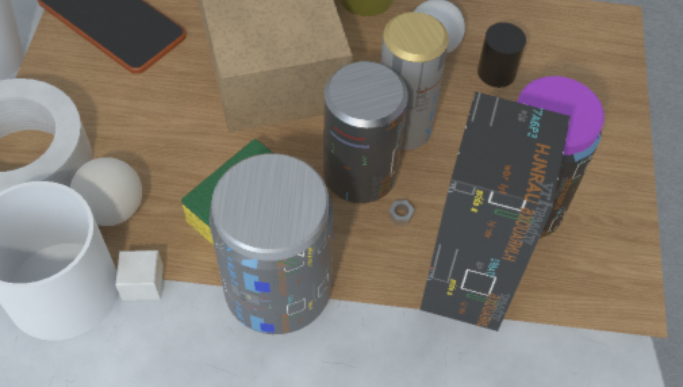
I'd like the distance from the camera to the cylinder at (501, 54). (Unit: cm) Answer: 80.7
I'd like the distance from the camera to point (373, 146). (Unit: cm) Answer: 69.7
I'd like the distance from the camera to the block at (139, 275). (Unit: cm) Answer: 70.2
